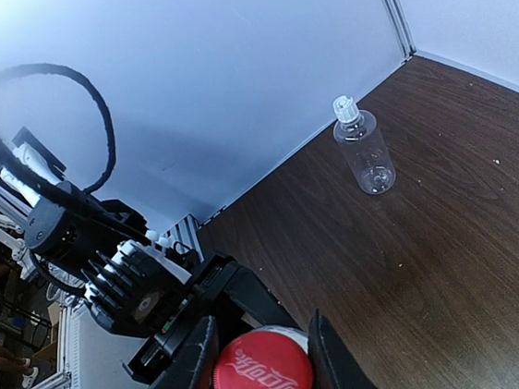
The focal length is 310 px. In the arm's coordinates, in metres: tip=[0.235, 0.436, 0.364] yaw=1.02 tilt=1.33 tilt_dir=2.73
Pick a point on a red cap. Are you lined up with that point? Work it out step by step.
Red cap: at (262, 368)
Going straight down, the gripper lands at: (262, 333)
Error right in the picture ≈ 0.005 m
Error up in the picture ≈ -0.014 m
Picture right, in the arm's axes = (cos(yaw), sin(yaw)) = (cos(1.02), sin(1.02)) = (0.523, 0.852)
Picture up, in the arm's axes = (-sin(yaw), cos(yaw)) = (-0.852, 0.523)
Move = error right × picture right + error up × picture up = 0.005 × (0.523, 0.852) + (-0.014) × (-0.852, 0.523) = (0.015, -0.003) m
Target = tip + move = (0.235, 0.436) + (0.015, -0.003) = (0.250, 0.433) m
Length of the move = √(0.015² + (-0.003)²) = 0.015 m
Lined up (within 0.02 m)? 0.015 < 0.02, so yes
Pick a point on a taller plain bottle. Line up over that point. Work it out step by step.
Taller plain bottle: at (366, 157)
Going straight down, the gripper lands at: (262, 333)
Error right in the picture ≈ 0.044 m
Error up in the picture ≈ 0.319 m
Picture right, in the arm's axes = (cos(yaw), sin(yaw)) = (cos(1.02), sin(1.02)) = (0.523, 0.852)
Picture up, in the arm's axes = (-sin(yaw), cos(yaw)) = (-0.852, 0.523)
Move = error right × picture right + error up × picture up = 0.044 × (0.523, 0.852) + 0.319 × (-0.852, 0.523) = (-0.249, 0.204) m
Target = tip + move = (0.235, 0.436) + (-0.249, 0.204) = (-0.014, 0.640) m
Length of the move = √((-0.249)² + 0.204²) = 0.322 m
Lined up before moving (within 0.02 m)? 0.322 ≥ 0.02, so no
